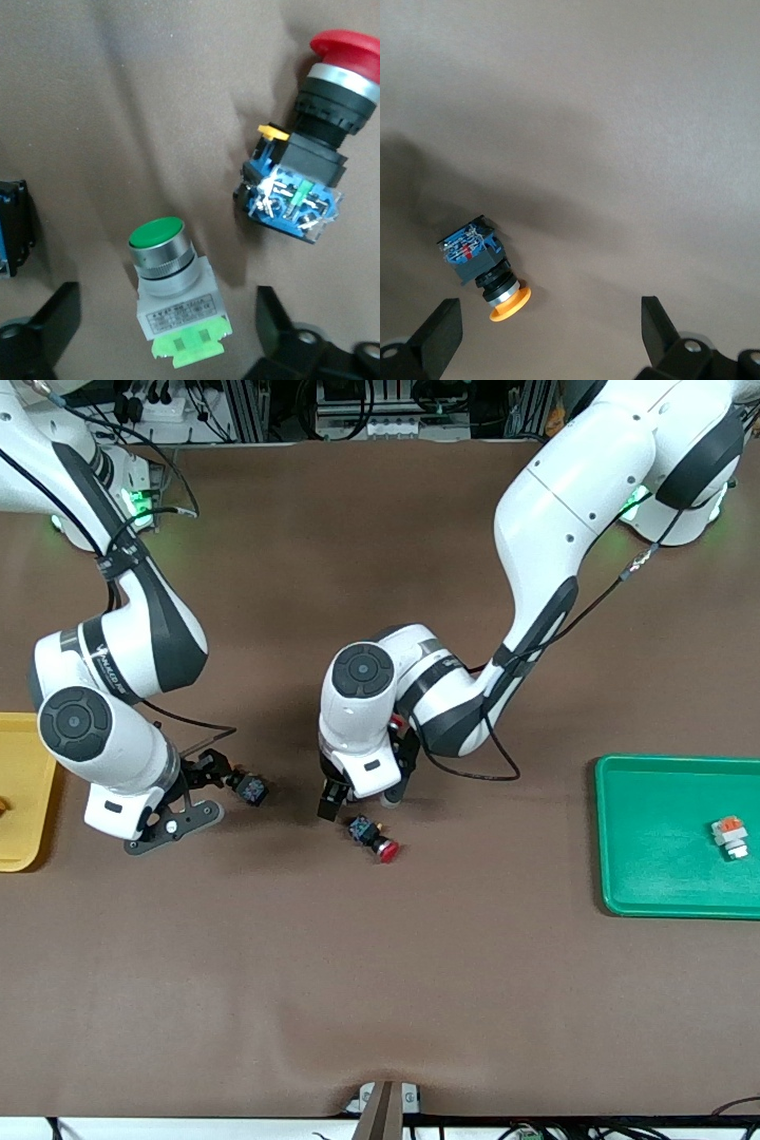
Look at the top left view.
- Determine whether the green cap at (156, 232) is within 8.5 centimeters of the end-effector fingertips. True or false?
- true
